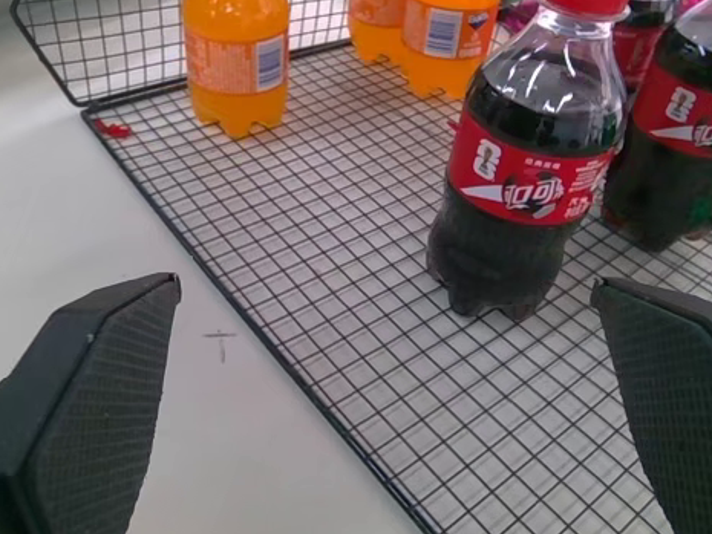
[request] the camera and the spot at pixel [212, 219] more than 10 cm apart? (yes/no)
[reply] yes
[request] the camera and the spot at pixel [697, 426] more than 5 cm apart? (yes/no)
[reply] yes
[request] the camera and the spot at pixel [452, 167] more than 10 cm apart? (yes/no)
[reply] yes
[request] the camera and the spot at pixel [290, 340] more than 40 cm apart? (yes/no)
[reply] no
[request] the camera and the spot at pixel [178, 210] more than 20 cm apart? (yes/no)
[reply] yes
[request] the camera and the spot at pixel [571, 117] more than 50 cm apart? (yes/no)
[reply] no
